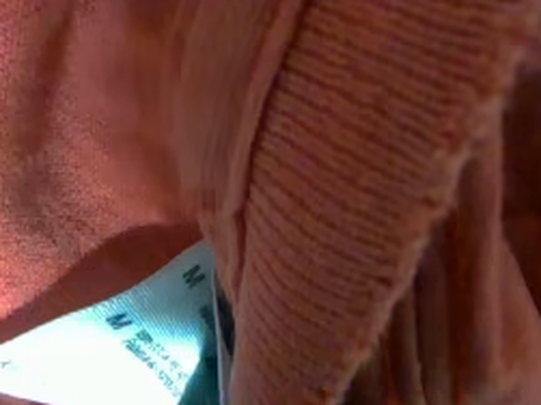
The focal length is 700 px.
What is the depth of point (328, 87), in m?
0.076
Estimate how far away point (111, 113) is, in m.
0.090
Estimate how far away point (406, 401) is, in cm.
8.5
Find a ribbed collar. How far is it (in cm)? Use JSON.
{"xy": [358, 93], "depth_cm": 7.4}
